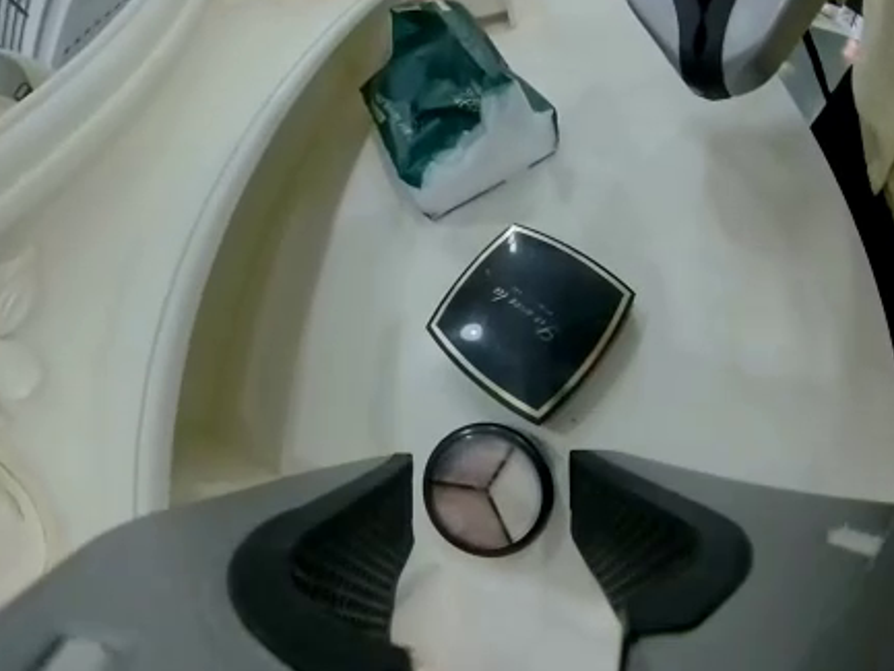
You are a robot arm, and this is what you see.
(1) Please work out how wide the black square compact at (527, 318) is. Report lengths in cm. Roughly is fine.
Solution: 6 cm
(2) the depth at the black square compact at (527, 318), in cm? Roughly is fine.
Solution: 12 cm
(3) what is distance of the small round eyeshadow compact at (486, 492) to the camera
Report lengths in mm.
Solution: 100 mm
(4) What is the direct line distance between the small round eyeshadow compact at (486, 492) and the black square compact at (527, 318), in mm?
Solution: 65 mm
